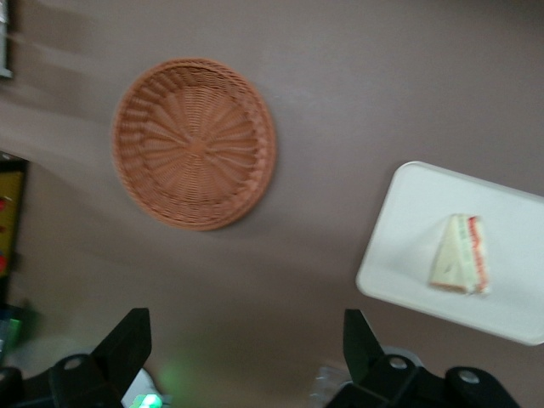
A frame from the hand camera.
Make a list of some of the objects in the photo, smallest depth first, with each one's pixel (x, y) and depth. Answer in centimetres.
brown wicker basket: [194, 141], 60.5 cm
white rectangular tray: [409, 229], 60.8 cm
yellow black control box: [13, 168], 62.8 cm

